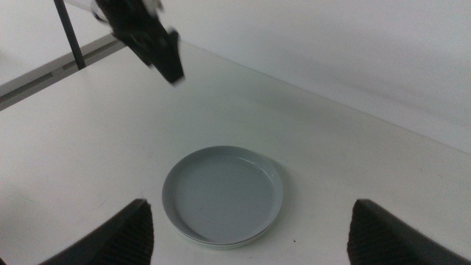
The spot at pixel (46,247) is 0.000 m above the work surface.
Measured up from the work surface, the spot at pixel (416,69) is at 0.126 m.
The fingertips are 0.329 m off the work surface.
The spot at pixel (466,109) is 0.084 m above the work surface.
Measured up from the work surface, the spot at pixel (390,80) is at 0.090 m.
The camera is 0.433 m above the work surface.
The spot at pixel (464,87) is 0.121 m above the work surface.
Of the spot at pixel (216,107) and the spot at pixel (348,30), the spot at pixel (348,30) is higher.
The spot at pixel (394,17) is 0.201 m above the work surface.
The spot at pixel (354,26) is 0.168 m above the work surface.
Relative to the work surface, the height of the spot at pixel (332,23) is 0.163 m.
